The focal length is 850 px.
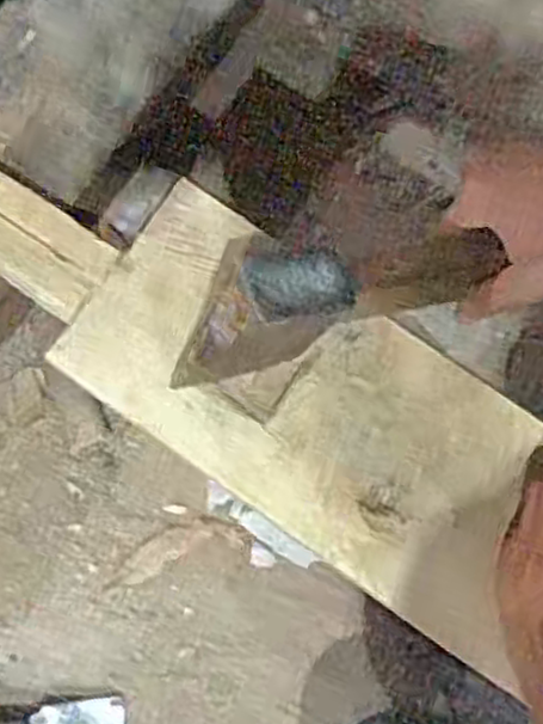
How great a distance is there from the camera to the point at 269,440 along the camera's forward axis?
0.49 metres

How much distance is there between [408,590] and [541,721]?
0.09 metres

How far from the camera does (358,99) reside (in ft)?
2.12

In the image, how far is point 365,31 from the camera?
0.65 meters

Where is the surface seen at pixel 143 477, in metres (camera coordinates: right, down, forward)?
(-0.089, 0.079, 0.589)

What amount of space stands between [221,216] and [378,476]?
6.95 inches

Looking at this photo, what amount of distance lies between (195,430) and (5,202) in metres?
0.18

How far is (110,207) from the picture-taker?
62.0 cm

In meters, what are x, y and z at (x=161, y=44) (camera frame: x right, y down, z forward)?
(-0.078, -0.225, 0.584)

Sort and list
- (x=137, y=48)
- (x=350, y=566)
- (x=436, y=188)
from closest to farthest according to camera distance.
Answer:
(x=350, y=566)
(x=137, y=48)
(x=436, y=188)

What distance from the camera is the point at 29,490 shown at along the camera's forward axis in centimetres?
58.4

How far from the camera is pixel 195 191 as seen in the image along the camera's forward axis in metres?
0.50

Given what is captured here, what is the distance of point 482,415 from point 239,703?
0.843 ft

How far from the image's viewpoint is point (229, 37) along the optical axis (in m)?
0.62

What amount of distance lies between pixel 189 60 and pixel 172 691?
43.8 cm

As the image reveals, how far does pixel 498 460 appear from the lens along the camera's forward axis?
19.43 inches

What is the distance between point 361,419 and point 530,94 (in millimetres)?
335

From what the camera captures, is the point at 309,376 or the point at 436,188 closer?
the point at 309,376

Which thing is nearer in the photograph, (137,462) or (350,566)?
(350,566)

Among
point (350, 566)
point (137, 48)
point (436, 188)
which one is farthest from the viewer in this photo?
point (436, 188)

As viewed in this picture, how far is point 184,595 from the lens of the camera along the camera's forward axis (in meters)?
0.59

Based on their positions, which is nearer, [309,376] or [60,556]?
[309,376]

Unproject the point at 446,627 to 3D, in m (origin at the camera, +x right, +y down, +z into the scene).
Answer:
(0.094, 0.142, 0.474)
